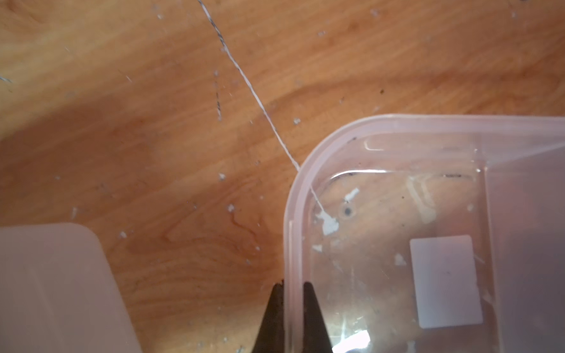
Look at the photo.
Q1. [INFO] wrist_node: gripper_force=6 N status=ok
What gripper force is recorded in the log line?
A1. 6 N

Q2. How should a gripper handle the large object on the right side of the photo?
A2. Grip its rim gently.

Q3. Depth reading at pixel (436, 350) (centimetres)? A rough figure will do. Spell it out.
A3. Eleven centimetres.

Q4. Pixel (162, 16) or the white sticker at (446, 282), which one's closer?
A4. The white sticker at (446, 282).

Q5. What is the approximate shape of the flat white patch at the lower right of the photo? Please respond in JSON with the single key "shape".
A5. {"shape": "rectangle"}

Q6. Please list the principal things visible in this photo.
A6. Scratched wooden surface, see-through container, white patch, pale object, black gripper tips.

